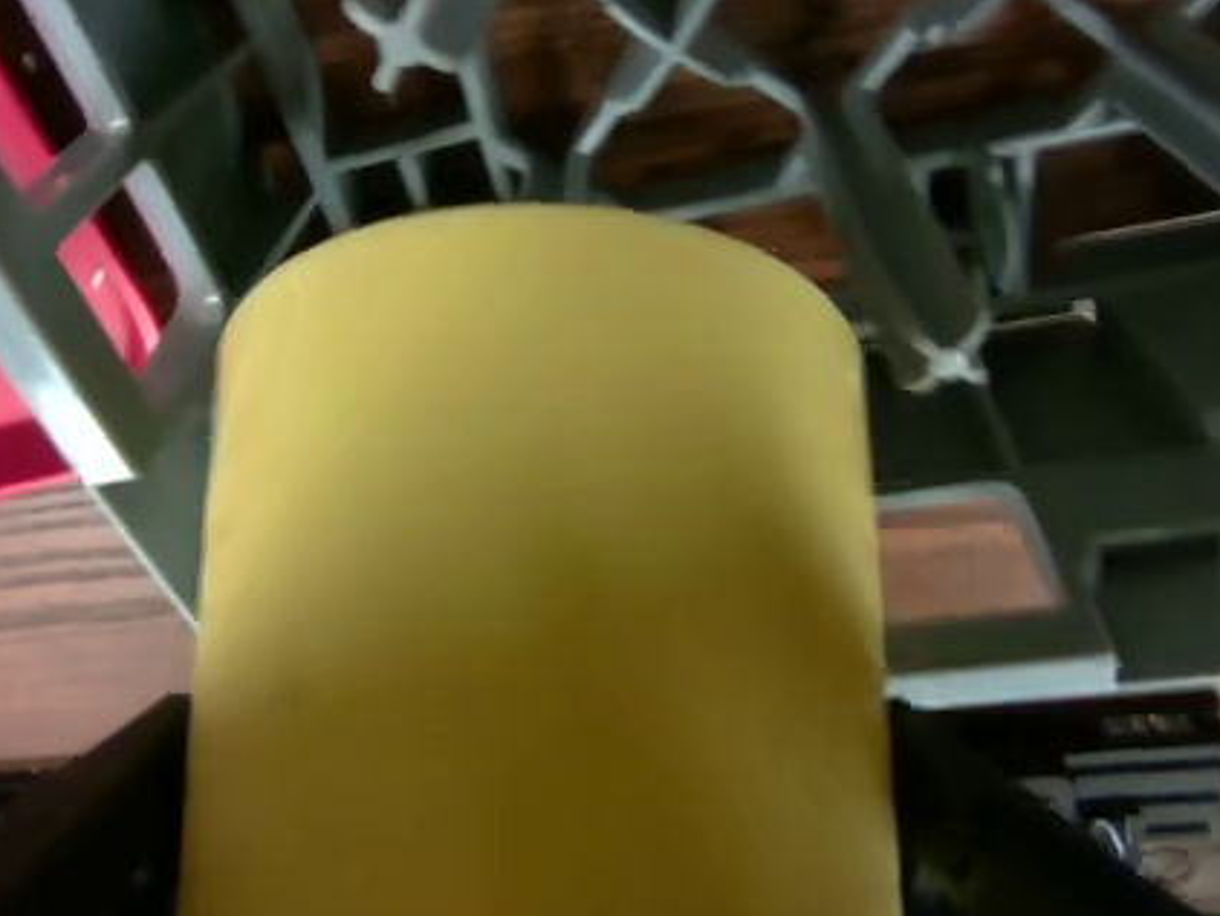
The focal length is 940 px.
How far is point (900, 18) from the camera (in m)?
0.160
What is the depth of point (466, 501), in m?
0.069
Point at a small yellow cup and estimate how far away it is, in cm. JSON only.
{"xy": [542, 547], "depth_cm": 6.8}
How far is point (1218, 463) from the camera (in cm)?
14.6
